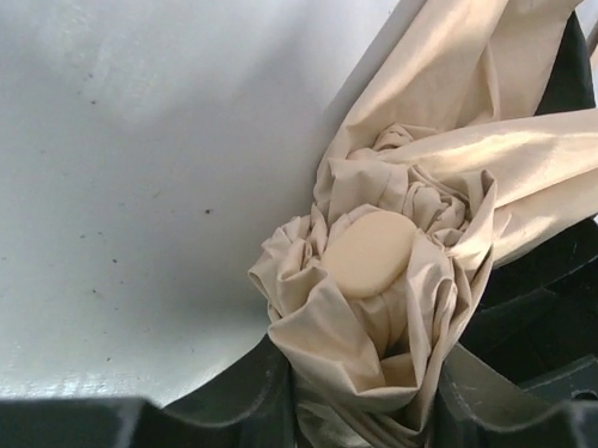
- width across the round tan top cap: 2.3 centimeters.
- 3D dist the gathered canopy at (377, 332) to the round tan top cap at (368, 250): 1.9 centimeters.
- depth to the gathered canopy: 10.4 centimeters.
